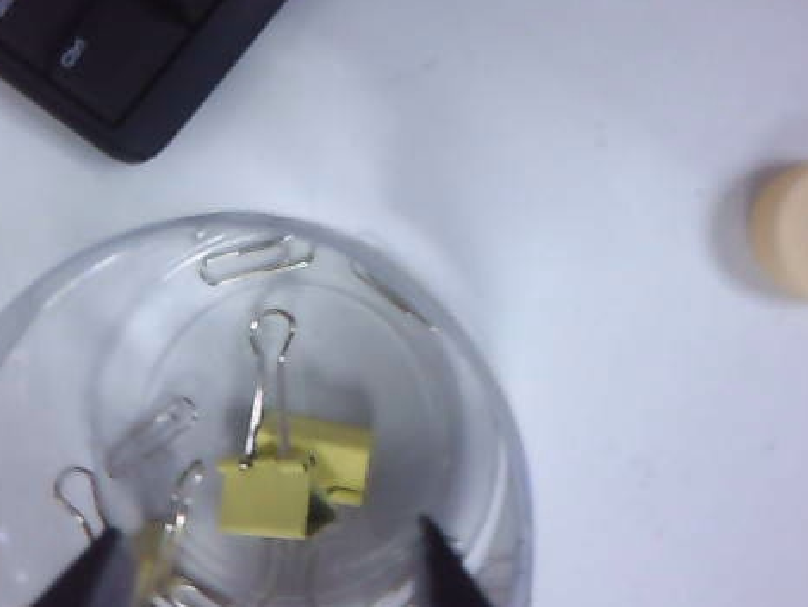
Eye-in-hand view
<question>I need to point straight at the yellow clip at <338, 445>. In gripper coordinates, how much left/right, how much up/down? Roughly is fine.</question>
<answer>1 cm to the right and 5 cm down</answer>
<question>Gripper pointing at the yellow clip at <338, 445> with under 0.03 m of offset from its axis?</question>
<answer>no</answer>
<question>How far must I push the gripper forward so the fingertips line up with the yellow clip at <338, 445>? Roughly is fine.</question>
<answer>roughly 7 cm</answer>
